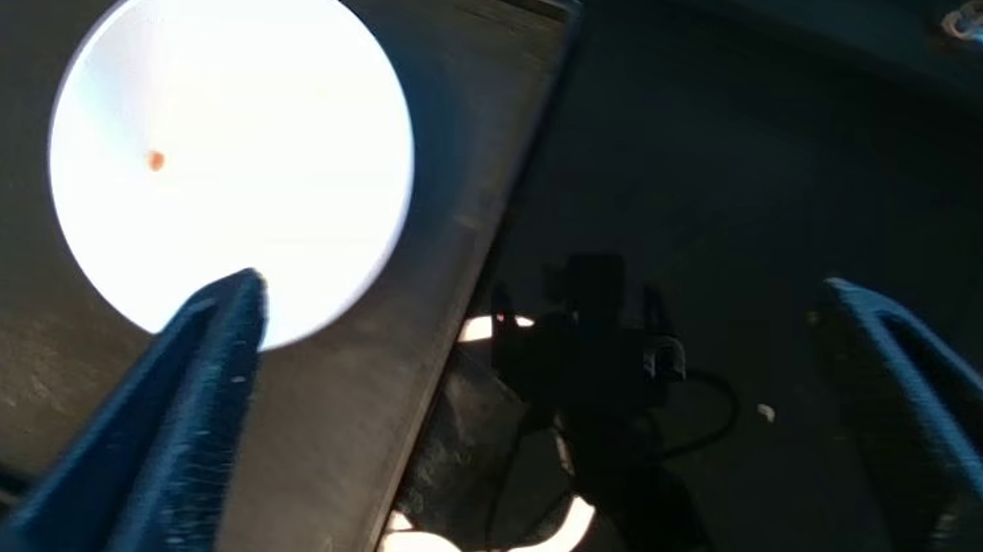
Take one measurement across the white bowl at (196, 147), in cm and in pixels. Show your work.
True size: about 12.3 cm
Edges: (52, 127), (412, 177)
Size in pixels = sqrt((412 - 52)^2 + (177 - 127)^2) = 363 px
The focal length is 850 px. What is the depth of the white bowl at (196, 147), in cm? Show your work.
Depth = focal length * true size / size in pixels = 850 * 12.3 / 363 = 28.8 cm
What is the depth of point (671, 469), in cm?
30.5
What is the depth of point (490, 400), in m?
0.315
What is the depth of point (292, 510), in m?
0.323
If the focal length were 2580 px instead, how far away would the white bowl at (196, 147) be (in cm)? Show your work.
Depth = focal length * true size / size in pixels = 2580 * 12.3 / 363 = 87.4 cm
